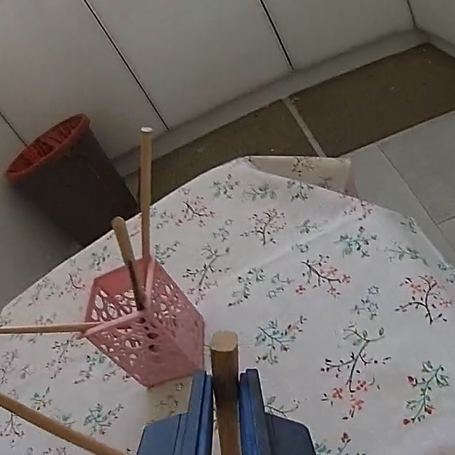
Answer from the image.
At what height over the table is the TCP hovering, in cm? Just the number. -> 21.3
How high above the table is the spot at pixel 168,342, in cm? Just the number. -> 5.3
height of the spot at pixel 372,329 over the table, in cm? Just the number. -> 0.0
